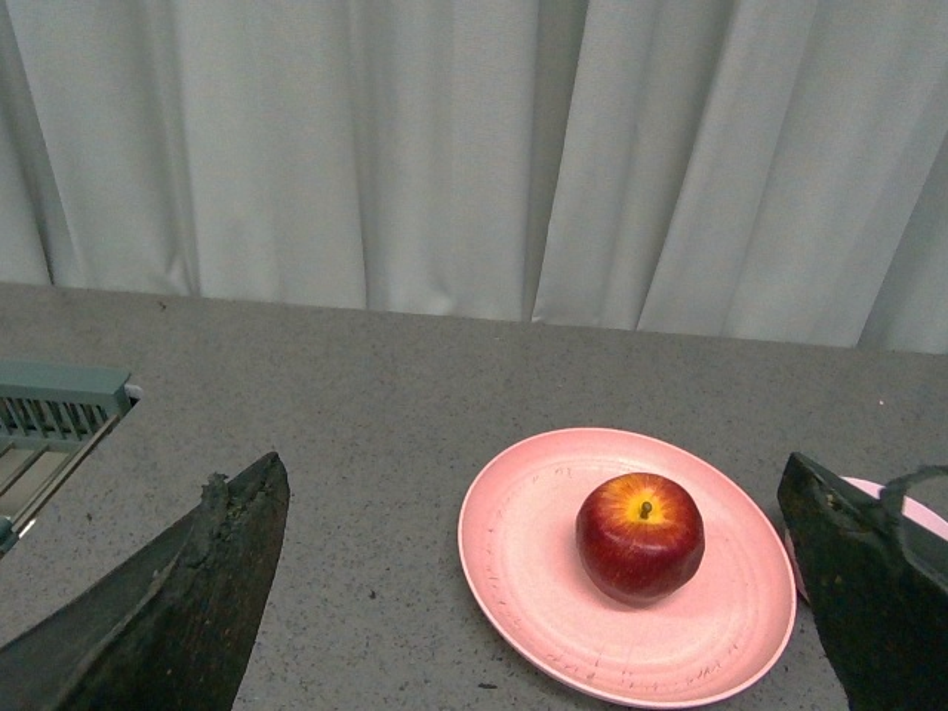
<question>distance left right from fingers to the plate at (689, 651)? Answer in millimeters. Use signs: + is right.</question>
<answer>+125</answer>
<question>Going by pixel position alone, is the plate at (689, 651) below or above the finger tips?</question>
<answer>below</answer>
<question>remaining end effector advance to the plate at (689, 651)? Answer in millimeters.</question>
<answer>149</answer>
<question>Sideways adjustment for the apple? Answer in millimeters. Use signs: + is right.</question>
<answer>+93</answer>
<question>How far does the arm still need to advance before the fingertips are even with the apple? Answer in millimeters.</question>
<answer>185</answer>
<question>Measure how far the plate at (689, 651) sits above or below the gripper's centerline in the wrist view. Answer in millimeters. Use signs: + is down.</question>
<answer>+272</answer>
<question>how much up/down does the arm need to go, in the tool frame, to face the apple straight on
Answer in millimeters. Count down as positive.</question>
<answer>+200</answer>
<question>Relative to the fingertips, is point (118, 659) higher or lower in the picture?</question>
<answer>lower</answer>
